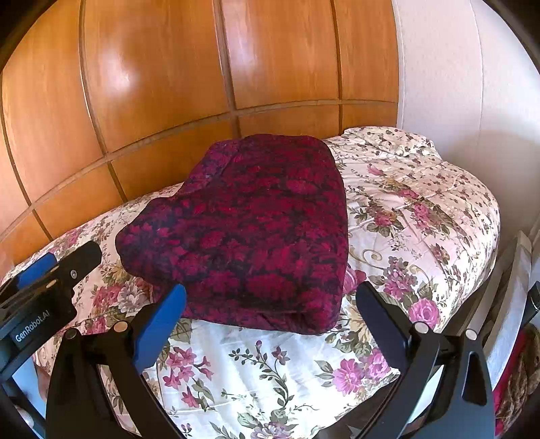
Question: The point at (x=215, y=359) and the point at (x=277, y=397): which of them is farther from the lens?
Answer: The point at (x=215, y=359) is further away.

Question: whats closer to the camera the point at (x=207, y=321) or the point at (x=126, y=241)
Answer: The point at (x=126, y=241) is in front.

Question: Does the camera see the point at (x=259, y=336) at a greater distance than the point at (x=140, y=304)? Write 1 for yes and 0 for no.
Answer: 0

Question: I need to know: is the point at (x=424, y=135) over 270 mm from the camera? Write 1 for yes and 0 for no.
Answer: 1

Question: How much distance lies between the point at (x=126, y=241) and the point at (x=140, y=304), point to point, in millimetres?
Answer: Around 173 mm.

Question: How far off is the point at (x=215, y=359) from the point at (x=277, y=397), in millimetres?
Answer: They're about 74 mm apart.

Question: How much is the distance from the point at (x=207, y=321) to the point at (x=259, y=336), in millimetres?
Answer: About 63 mm, straight-line.

